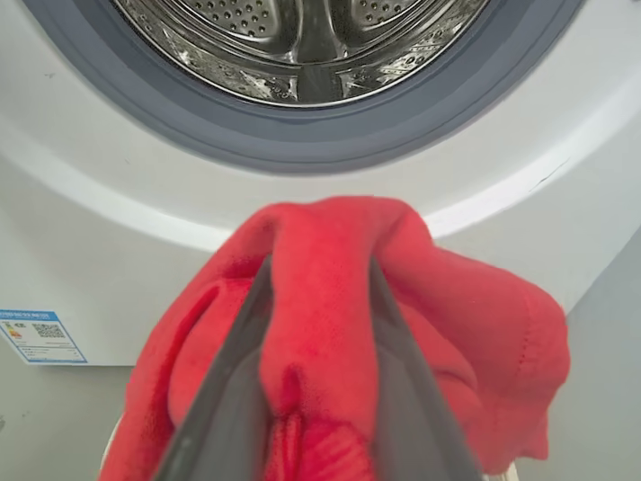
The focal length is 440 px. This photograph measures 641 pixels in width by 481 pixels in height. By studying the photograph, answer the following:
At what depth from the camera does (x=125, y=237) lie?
1.199ft

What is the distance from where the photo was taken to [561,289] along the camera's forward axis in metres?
0.439

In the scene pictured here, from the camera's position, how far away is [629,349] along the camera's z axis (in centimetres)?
62.0

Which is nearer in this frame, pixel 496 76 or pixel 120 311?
pixel 496 76

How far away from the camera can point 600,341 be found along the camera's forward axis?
62.8 centimetres

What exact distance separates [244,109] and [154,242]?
134 mm

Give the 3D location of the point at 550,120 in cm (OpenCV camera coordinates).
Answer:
(16.8, -8.8, 31.8)

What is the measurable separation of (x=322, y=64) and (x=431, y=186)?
0.395 m

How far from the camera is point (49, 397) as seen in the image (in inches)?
20.58

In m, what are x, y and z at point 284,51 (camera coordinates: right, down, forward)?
(-0.056, -0.287, 0.667)

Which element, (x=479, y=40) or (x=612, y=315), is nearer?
(x=479, y=40)

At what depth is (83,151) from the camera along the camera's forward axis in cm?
32.9

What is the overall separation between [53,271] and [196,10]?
16.74 inches

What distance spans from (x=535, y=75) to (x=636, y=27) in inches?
2.56

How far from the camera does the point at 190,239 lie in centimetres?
37.5

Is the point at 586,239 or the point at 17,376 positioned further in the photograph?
the point at 17,376

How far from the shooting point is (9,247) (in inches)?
14.62

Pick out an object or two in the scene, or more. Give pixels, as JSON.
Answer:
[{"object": "bright red fabric garment", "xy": [476, 327]}]
